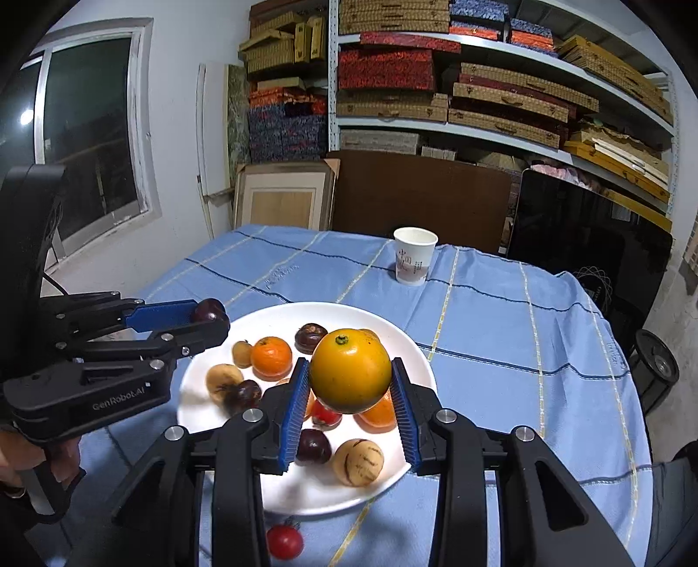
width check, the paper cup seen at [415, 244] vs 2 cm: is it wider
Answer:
Yes.
